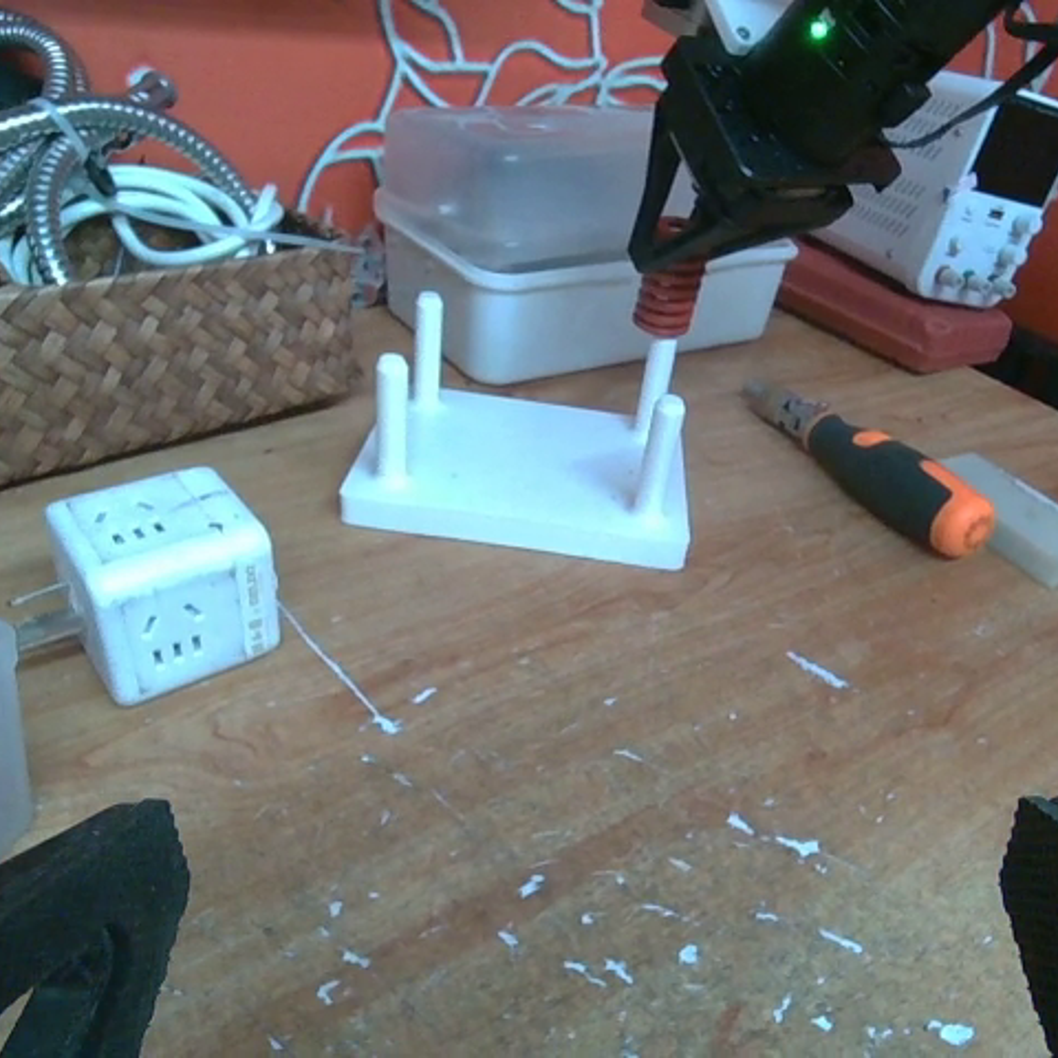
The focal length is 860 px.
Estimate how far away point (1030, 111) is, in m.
0.575
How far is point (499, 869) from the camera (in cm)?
25.9
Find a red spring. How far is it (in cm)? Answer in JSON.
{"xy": [666, 307], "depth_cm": 42.1}
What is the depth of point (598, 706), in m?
0.320
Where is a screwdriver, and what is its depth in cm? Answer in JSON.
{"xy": [891, 479], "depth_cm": 44.1}
